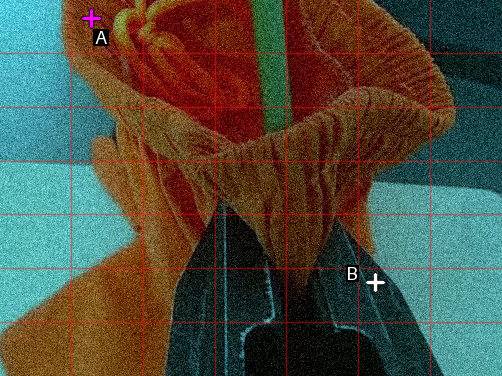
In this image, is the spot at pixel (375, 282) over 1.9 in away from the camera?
Yep.

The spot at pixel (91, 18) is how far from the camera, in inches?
4.3

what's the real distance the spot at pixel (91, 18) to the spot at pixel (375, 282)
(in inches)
3.6

